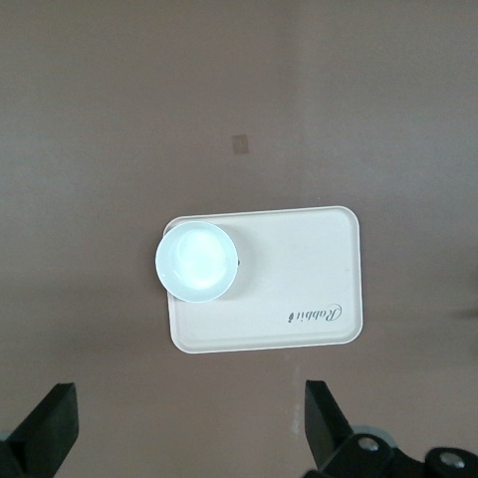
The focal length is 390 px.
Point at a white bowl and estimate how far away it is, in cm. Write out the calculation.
Location: (197, 256)
Edge pixels: (155, 261), (237, 261)
Size in pixels = 237 - 155 = 82 px
True size ≈ 12.0 cm
Distance from the camera = focal length · true size / size in pixels = 390 · 12.0 / 82 = 57.1 cm
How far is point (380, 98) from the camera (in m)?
0.589
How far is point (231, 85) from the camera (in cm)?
59.0
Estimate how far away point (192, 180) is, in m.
0.603
